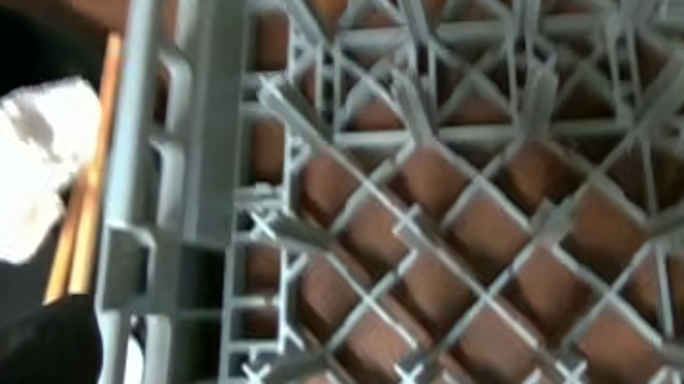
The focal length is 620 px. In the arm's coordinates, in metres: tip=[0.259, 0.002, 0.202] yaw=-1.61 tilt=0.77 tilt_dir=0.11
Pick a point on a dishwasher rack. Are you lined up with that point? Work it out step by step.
Dishwasher rack: at (564, 157)
Going straight down, the gripper lands at: (468, 333)
Offset right in the picture ~ 0.049 m
Offset up in the picture ~ 0.080 m
Picture right, in the arm's axes = (cos(yaw), sin(yaw)) = (cos(-1.61), sin(-1.61)) = (-0.039, -0.999)
Picture up, in the arm's axes = (-sin(yaw), cos(yaw)) = (0.999, -0.039)
Move = offset right * picture right + offset up * picture up = 0.049 * (-0.039, -0.999) + 0.080 * (0.999, -0.039) = (0.078, -0.052) m
Goal = tip + move = (0.259, 0.002) + (0.078, -0.052) = (0.337, -0.050) m
Length of the move = sqrt(0.078**2 + (-0.052)**2) = 0.094 m
Lined up (within 0.02 m)? 0.094 >= 0.02, so no
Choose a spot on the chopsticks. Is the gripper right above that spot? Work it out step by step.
Chopsticks: at (86, 188)
Going straight down, the gripper lands at: (468, 333)
Offset right in the picture ~ -0.198 m
Offset up in the picture ~ 0.069 m
Picture right, in the arm's axes = (cos(yaw), sin(yaw)) = (cos(-1.61), sin(-1.61)) = (-0.039, -0.999)
Picture up, in the arm's axes = (-sin(yaw), cos(yaw)) = (0.999, -0.039)
Move = offset right * picture right + offset up * picture up = -0.198 * (-0.039, -0.999) + 0.069 * (0.999, -0.039) = (0.077, 0.195) m
Goal = tip + move = (0.259, 0.002) + (0.077, 0.195) = (0.336, 0.197) m
Length of the move = sqrt(0.077**2 + 0.195**2) = 0.210 m
Lined up (within 0.02 m)? 0.210 >= 0.02, so no
